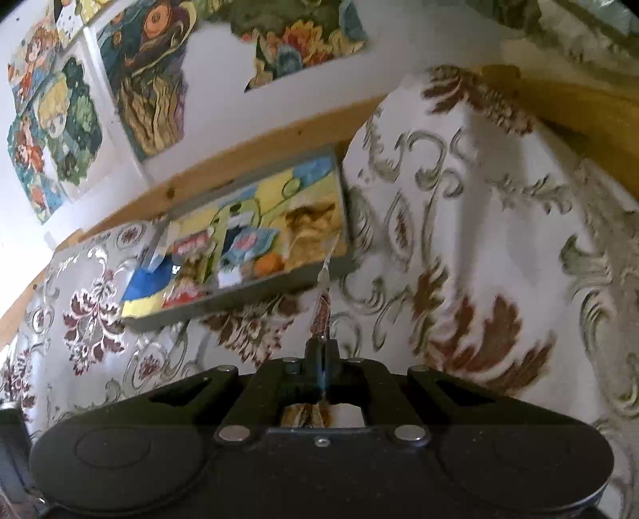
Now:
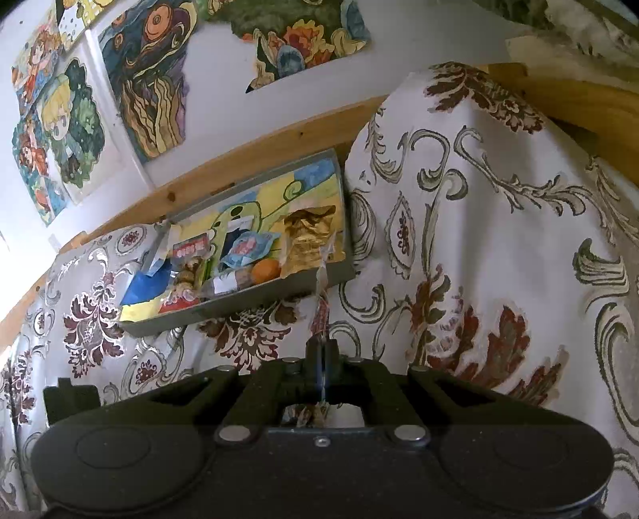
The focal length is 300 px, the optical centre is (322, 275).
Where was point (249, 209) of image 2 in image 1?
[248, 206]
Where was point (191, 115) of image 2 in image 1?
[189, 112]
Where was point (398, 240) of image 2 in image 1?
[396, 236]
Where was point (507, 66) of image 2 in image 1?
[500, 69]
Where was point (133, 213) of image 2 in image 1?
[132, 210]
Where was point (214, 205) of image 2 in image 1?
[213, 202]
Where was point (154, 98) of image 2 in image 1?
[153, 96]
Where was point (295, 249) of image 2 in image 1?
[297, 244]
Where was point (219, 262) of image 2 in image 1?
[220, 258]
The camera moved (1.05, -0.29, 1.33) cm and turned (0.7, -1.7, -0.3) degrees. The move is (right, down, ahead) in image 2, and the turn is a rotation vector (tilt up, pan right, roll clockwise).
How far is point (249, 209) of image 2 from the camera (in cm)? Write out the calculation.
Match in image 1: (248, 206)
Lens distortion: small
With the camera's turn undone = (248, 206) rotated by (-0.7, 1.7, 0.3) degrees = (258, 210)
Shift in x = 258 - 249 = 9 px, too small to triangulate
Estimated depth ≈ 47.2 cm
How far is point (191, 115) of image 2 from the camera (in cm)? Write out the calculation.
Match in image 1: (189, 112)
Lens distortion: too large to triangulate
Estimated depth ≈ 48.6 cm
